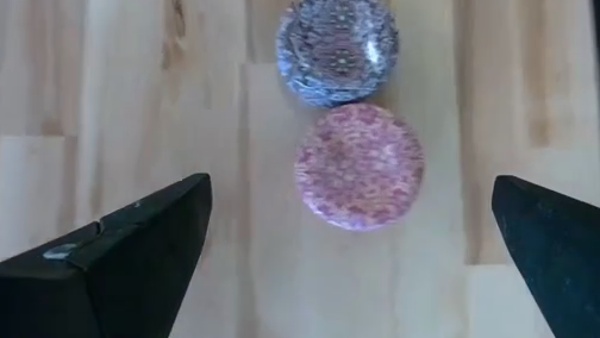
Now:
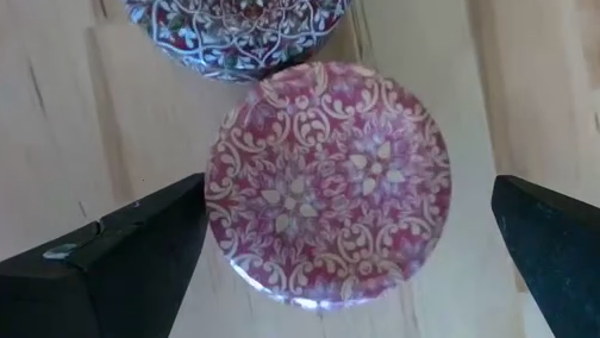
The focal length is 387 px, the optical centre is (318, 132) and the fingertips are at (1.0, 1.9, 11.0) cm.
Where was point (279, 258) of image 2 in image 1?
[333, 200]
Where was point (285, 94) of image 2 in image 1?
[337, 119]
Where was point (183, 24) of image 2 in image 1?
[309, 74]
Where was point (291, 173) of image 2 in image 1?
[340, 158]
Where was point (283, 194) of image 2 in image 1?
[337, 168]
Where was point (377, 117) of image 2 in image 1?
[384, 131]
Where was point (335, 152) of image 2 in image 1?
[362, 148]
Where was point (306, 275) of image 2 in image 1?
[347, 208]
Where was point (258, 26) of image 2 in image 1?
[343, 81]
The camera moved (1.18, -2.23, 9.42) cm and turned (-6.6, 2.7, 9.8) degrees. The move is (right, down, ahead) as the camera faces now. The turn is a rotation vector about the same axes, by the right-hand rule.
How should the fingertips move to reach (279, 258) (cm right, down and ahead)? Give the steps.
In image 1: (333, 200)
Lens distortion: small
With the camera's turn undone = (333, 200) rotated by (6.6, -2.7, -9.8) degrees = (322, 153)
Shift in y = 153 - 258 = -105 px
Pixels from centre = 153 - 132 = 21 px
Depth = (focal length * move down - pixels from centre * move ahead) / shift = (387 * (-2.23) - 21 * 9.42) / (-105) = (-863.01 - 197.82) / (-105) = -1060.83 / (-105) = 10.1 cm
Right of the camera = (x - centre x) * depth / focal length = (279 - 318) * 10.1 / 387 = -1.0 cm
Down from the camera = (y - centre y) * depth / focal length = (258 - 132) * 10.1 / 387 = 3.3 cm
Offset = (right, down, depth) - fingertips = (-1.0, 3.3, 10.1) - (1.0, 1.9, 11.0) = (-2.0, 1.4, -0.9) cm
Between the fingers? maybe
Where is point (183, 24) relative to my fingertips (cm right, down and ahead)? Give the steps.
In image 1: (309, 74)
Lens distortion: small
With the camera's turn undone = (309, 74) rotated by (6.6, -2.7, -9.8) degrees = (276, 31)
Shift in x = 276 - 183 = 93 px
Pixels from centre = 276 - 318 = -42 px
Depth = (focal length * move right - pixels from centre * move ahead) / shift = (387 * 1.18 - (-42) * 9.42) / 93 = (456.66 - (-395.64)) / 93 = 852.3 / 93 = 9.2 cm
Right of the camera = (x - centre x) * depth / focal length = (183 - 318) * 9.2 / 387 = -3.2 cm
Down from the camera = (y - centre y) * depth / focal length = (24 - 132) * 9.2 / 387 = -2.6 cm
Offset = (right, down, depth) - fingertips = (-3.2, -2.6, 9.2) - (1.0, 1.9, 11.0) = (-4.2, -4.5, -1.8) cm
Between the fingers? no
